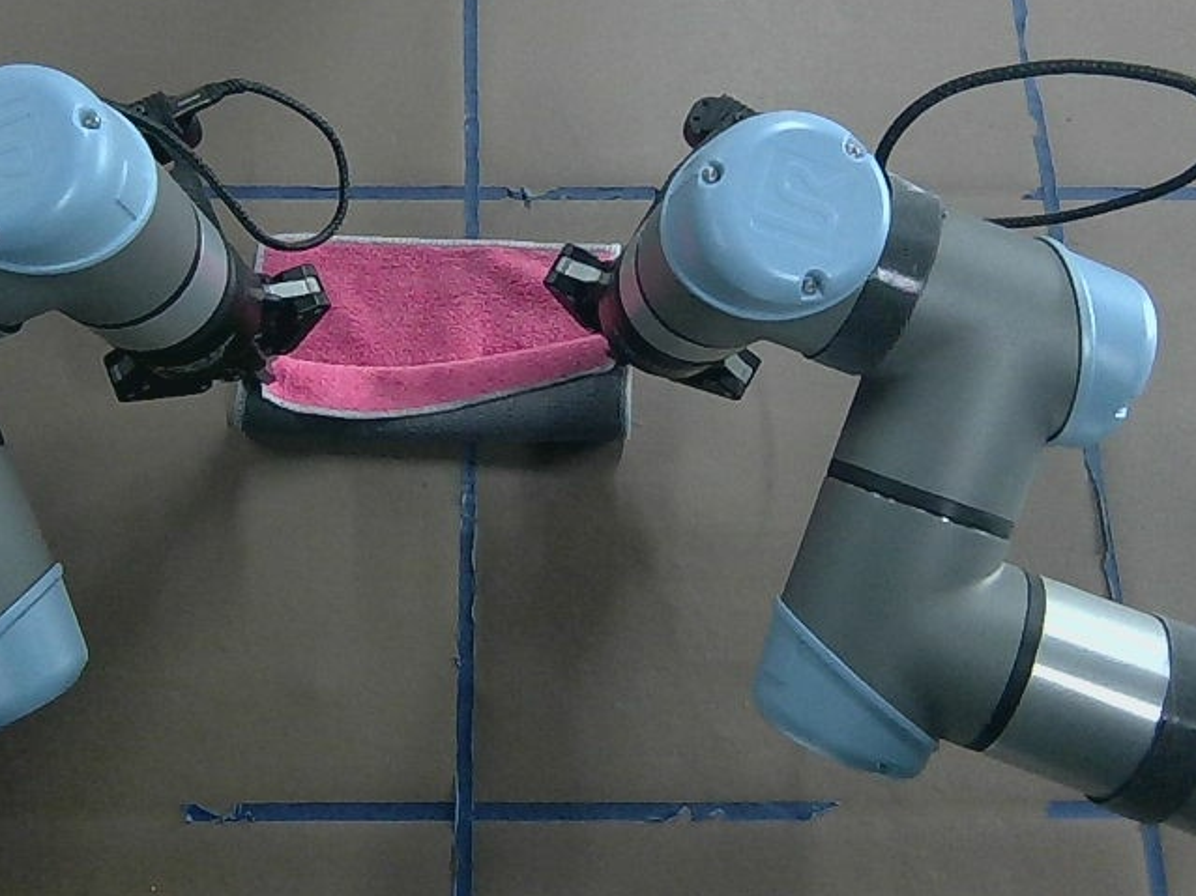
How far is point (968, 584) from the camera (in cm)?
49.8
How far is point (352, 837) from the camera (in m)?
0.75
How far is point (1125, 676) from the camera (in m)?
0.49
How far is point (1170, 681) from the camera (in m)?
0.48
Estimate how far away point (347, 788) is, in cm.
76.0
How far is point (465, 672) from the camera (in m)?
0.79
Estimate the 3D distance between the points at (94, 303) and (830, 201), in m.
0.29
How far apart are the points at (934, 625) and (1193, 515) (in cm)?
42.3
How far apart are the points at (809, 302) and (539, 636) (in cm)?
37.4
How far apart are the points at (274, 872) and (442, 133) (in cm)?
48.6
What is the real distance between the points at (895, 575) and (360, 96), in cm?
56.4
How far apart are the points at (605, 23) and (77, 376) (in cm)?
44.4
